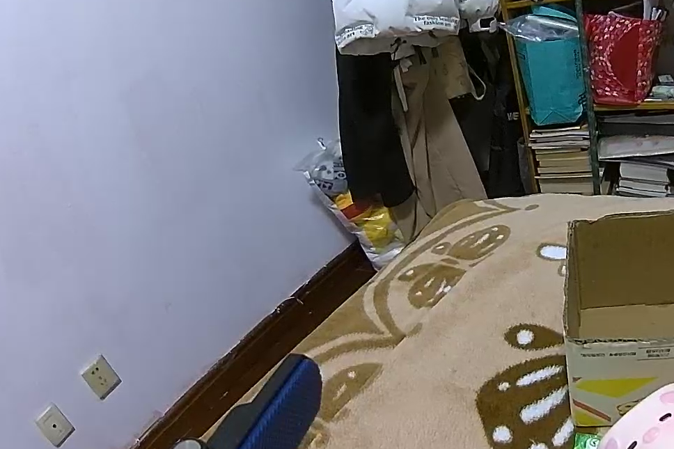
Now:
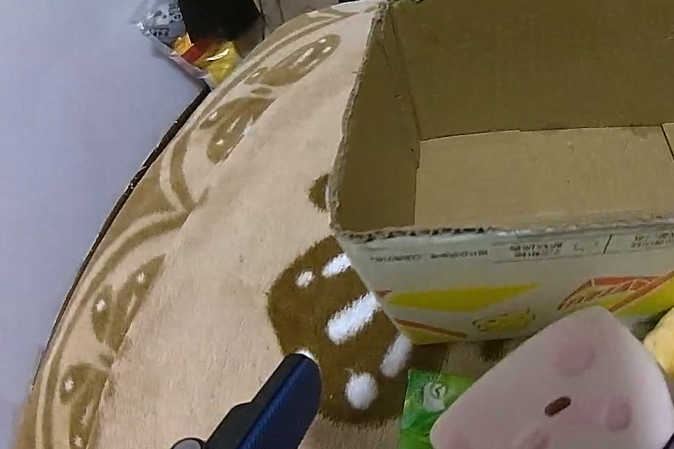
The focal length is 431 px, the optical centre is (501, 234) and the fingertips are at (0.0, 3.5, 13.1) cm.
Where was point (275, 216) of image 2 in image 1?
[477, 348]
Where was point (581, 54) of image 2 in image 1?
out of view
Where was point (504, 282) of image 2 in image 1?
[639, 375]
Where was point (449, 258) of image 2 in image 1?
[617, 356]
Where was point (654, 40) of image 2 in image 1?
out of view
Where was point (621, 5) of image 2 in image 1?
out of view
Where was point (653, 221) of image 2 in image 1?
out of view
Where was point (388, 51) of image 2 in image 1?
[572, 253]
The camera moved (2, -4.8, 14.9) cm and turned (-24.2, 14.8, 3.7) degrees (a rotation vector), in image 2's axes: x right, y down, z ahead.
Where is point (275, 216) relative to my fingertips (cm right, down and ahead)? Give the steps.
In image 1: (477, 348)
Lens distortion: too large to triangulate
Estimated depth ~ 25.5 cm
Right of the camera ~ -14.9 cm
Down from the camera ~ -1.1 cm
From the fingertips = (right, down, depth) - fingertips = (-14.9, -1.1, 25.5) - (0.0, 3.5, 13.1) = (-14.9, -4.6, 12.4) cm
Between the fingers? no
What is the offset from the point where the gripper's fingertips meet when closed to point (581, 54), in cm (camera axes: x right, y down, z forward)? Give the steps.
In image 1: out of view, so can't triangulate
Estimated depth ~ 22.9 cm
Right of the camera ~ 4.6 cm
Down from the camera ~ -10.3 cm
From the fingertips = (right, down, depth) - fingertips = (4.6, -10.3, 22.9) - (0.0, 3.5, 13.1) = (4.6, -13.8, 9.8) cm
Between the fingers? no
